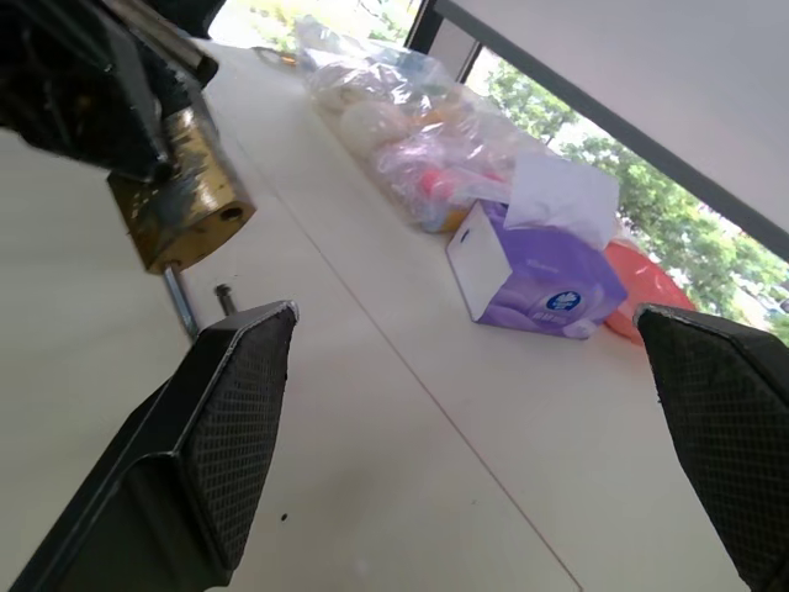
The side of the image the brass padlock must move toward to reach the purple tissue box seen at x=541, y=276 is the right.
the depth move for the purple tissue box seen at x=541, y=276 to reach the brass padlock, relative to the camera, is closer
